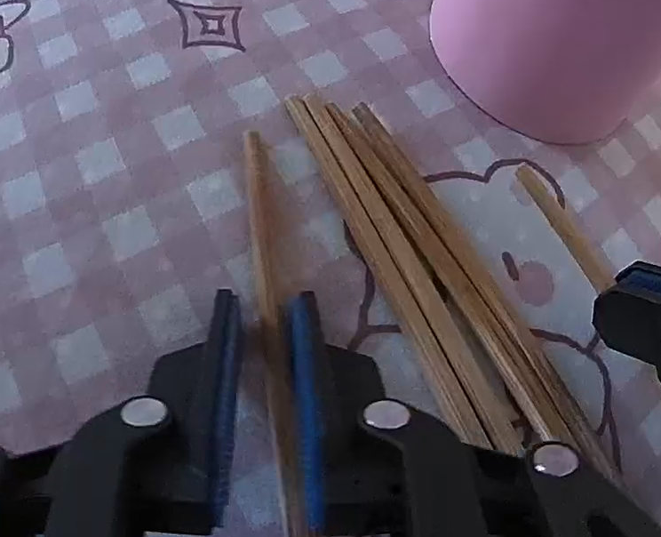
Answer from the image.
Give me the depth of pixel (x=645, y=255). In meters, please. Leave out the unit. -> 0.149
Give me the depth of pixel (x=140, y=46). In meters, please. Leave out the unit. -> 0.153
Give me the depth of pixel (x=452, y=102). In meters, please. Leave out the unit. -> 0.160
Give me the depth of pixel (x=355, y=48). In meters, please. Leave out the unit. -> 0.163
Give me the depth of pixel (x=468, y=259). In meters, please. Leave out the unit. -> 0.137
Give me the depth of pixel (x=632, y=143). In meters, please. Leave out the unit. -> 0.165
